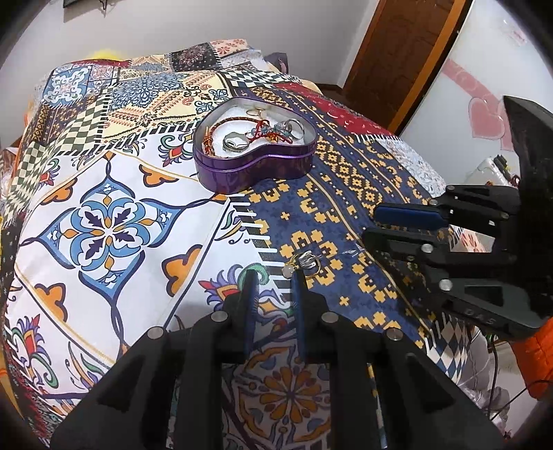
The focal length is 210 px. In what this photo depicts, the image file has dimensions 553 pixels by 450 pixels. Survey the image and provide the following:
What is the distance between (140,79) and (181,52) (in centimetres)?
45.3

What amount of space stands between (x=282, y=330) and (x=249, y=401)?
0.046 m

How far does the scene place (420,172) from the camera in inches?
8.89

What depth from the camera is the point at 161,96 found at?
0.658 ft

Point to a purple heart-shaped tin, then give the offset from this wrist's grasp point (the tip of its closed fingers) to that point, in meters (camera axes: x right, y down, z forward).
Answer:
(255,166), offset (-0.015, -0.076, 0.020)

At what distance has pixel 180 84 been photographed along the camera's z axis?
21.9cm

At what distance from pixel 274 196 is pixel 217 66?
594 mm

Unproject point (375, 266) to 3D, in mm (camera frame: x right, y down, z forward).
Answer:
(70, 31, 139)

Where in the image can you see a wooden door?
(397, 52)

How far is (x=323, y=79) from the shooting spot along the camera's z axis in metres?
1.720

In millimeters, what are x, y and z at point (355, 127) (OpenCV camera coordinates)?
(100, -122, 239)

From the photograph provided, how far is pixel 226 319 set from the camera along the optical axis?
0.248ft

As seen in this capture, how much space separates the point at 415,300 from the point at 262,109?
21.2 cm

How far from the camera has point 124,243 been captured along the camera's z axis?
110mm

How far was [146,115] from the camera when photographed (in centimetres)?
18.4

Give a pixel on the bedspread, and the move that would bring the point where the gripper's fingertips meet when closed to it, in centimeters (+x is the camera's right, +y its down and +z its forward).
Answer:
(103, 215), offset (-12.7, -4.1, -1.3)

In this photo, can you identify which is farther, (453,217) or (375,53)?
(375,53)

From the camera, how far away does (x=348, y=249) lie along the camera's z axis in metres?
0.144

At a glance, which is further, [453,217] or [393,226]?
[393,226]

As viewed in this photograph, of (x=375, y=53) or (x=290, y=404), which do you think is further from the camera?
(x=375, y=53)
